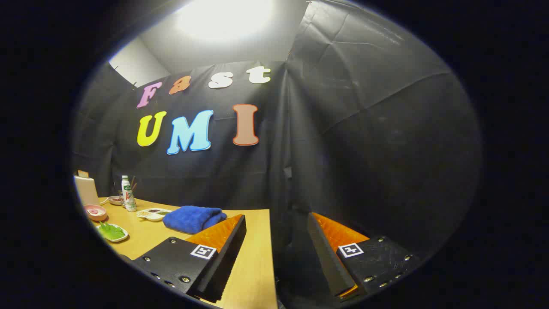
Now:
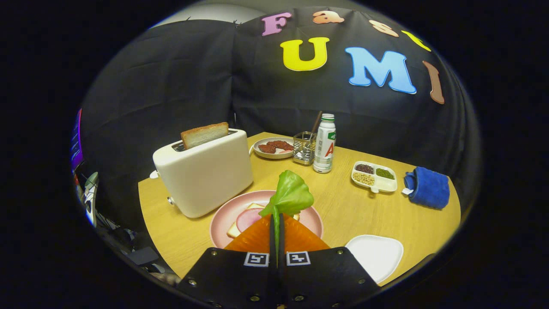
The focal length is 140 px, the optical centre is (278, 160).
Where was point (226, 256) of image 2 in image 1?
on the gripper
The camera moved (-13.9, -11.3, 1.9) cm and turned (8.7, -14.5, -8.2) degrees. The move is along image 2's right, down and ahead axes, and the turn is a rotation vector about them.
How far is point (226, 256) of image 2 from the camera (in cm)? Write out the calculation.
In image 1: it moves with the camera, so can't triangulate
Depth ≈ 5.7 cm
